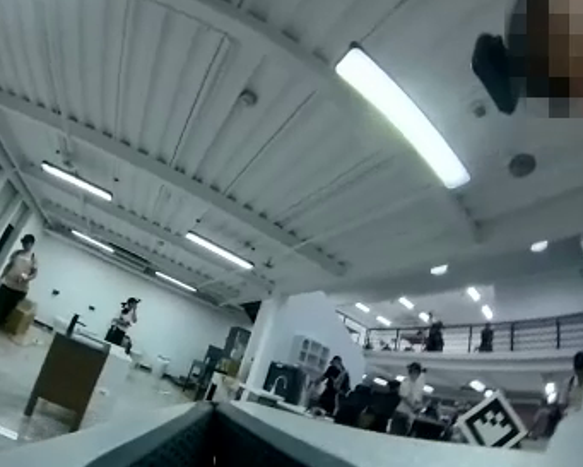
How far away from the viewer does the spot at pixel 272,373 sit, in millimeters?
4227 mm
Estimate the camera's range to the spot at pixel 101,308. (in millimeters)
4234 mm
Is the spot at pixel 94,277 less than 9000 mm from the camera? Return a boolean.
True
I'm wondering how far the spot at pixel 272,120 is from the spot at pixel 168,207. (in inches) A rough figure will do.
96 in
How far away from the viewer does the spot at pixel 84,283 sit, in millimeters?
4177 mm
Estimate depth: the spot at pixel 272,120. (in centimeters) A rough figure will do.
219 cm
